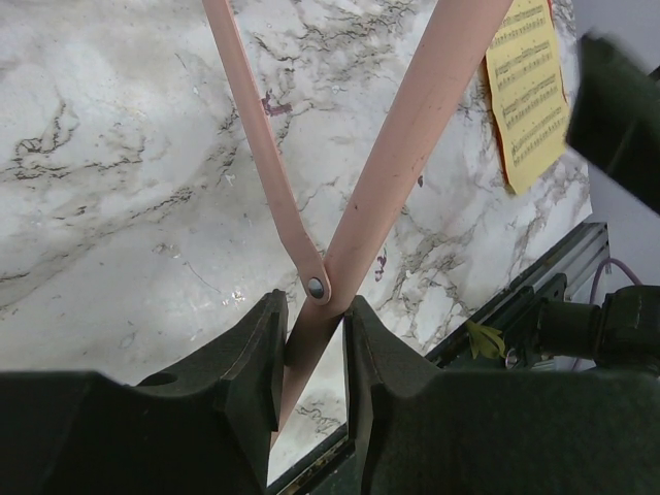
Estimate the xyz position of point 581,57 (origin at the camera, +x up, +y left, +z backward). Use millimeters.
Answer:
(63, -80, -128)

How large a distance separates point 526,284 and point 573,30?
1.316ft

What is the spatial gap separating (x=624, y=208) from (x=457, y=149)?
17.92 inches

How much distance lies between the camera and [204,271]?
204 mm

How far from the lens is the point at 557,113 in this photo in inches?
20.65

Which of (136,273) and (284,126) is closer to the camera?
(136,273)

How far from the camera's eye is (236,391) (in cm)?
7.9

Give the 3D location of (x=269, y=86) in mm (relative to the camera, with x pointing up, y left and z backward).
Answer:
(95, 36, -229)

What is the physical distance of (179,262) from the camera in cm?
19.6

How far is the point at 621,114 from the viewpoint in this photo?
5.66 inches

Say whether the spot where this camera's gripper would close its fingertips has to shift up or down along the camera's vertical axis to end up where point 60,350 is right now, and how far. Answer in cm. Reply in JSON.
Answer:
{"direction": "down", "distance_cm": 2.1}

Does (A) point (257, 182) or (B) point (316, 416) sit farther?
(B) point (316, 416)

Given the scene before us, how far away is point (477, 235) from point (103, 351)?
13.11 inches

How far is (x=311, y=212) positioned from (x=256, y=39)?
0.336 feet

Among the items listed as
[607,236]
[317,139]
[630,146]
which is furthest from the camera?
[607,236]

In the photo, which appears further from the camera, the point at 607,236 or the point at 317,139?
the point at 607,236

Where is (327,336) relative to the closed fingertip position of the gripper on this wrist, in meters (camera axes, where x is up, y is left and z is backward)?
(-0.008, -0.005, 0.018)

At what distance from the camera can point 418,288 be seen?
329mm

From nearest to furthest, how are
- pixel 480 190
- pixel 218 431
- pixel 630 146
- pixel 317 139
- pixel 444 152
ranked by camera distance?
1. pixel 218 431
2. pixel 630 146
3. pixel 317 139
4. pixel 444 152
5. pixel 480 190

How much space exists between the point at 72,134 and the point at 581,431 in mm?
194

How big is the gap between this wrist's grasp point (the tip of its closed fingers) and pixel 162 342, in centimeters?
8.8

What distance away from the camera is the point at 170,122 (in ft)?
0.628

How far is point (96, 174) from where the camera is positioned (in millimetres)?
171

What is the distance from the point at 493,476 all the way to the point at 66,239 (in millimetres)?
182

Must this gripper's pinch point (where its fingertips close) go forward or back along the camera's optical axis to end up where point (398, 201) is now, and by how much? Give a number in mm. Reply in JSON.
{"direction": "back", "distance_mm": 48}

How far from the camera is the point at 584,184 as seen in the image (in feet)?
2.045

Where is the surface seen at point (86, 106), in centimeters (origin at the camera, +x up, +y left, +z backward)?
(6.1, 10.4, -16.8)
